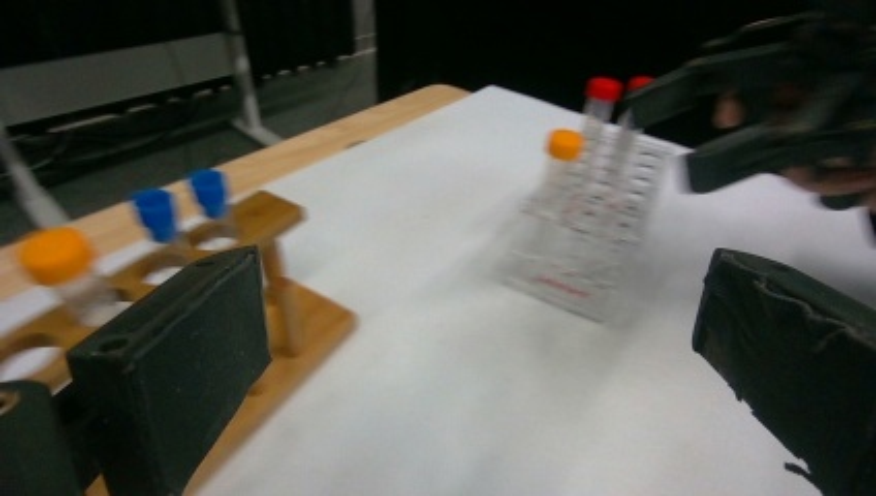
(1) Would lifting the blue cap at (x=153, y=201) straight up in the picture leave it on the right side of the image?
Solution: no
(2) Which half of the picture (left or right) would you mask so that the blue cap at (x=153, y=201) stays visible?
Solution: right
